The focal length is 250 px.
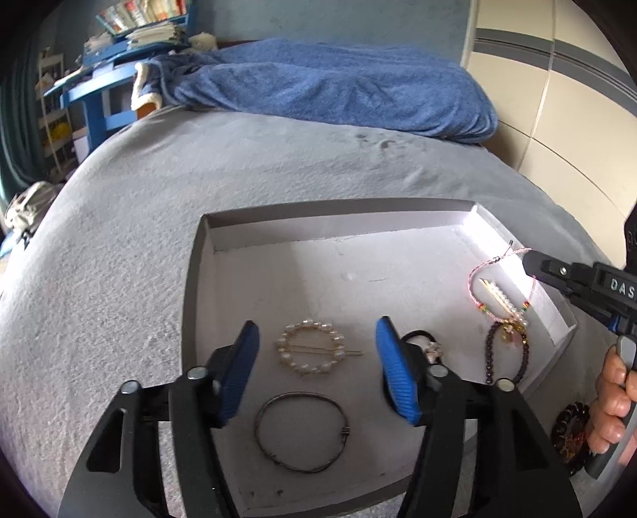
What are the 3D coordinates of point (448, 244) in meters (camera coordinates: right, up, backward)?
(0.135, 0.019, -0.230)

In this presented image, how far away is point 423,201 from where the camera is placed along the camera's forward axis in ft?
0.732

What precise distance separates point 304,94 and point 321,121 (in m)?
0.109

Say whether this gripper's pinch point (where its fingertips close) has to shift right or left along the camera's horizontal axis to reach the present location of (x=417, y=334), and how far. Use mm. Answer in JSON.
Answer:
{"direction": "right", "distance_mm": 66}

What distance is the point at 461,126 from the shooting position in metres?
0.691

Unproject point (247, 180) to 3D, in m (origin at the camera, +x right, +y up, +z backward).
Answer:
(-0.090, 0.105, -0.289)

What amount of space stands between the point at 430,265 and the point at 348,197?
13.3 cm

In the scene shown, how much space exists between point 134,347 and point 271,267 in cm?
11.7

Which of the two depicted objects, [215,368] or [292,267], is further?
[292,267]

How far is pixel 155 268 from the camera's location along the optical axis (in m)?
0.167

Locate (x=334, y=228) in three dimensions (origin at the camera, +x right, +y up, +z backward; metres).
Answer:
(0.014, 0.030, -0.209)

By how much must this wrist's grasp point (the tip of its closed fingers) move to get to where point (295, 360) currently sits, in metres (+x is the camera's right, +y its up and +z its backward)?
(-0.013, -0.021, -0.002)

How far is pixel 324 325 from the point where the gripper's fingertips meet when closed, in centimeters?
2.1

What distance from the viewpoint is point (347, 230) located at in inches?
8.47

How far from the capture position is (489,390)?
6.2 centimetres

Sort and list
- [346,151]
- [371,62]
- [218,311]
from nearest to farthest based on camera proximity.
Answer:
1. [218,311]
2. [346,151]
3. [371,62]

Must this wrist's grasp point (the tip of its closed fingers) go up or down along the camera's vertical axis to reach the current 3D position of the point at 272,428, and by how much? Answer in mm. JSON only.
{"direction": "down", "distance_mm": 48}

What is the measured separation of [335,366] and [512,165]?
1.688m

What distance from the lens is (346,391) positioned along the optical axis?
0.122 m

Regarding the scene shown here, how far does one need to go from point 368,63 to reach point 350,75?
0.583 feet

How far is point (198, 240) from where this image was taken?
14.9cm

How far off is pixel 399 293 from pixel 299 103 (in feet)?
2.383

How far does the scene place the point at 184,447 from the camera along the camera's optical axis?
41 millimetres

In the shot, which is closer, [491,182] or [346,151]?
[346,151]

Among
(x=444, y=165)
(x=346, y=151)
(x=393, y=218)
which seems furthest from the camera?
(x=444, y=165)

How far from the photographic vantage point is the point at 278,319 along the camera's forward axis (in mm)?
151
